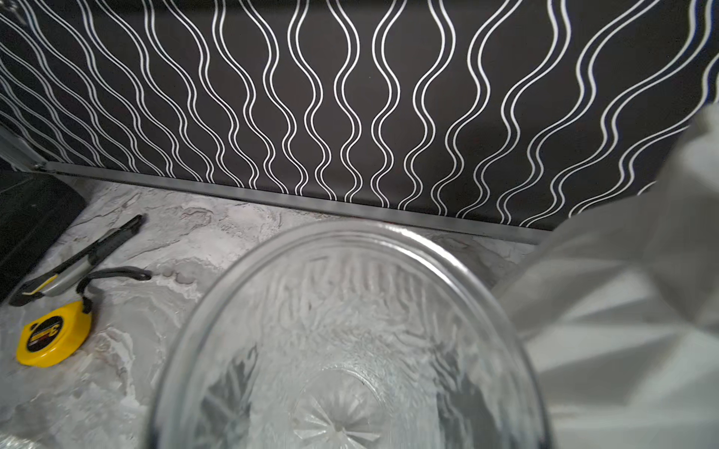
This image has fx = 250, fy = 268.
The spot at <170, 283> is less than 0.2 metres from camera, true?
No.

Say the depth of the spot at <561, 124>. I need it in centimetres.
23.9 centimetres.

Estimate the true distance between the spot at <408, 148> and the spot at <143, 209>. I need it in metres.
0.405 metres.

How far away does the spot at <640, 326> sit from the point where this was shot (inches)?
2.6 inches.

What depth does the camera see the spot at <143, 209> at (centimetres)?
39.0 centimetres.

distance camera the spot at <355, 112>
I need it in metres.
0.284 metres.

